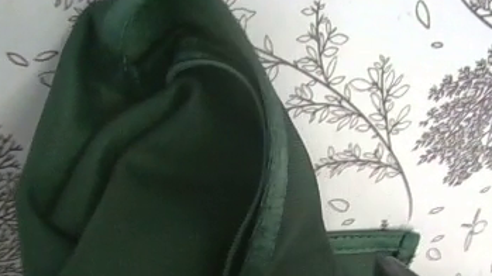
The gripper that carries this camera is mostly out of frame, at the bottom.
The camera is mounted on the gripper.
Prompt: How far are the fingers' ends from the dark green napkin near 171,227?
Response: approximately 5 cm

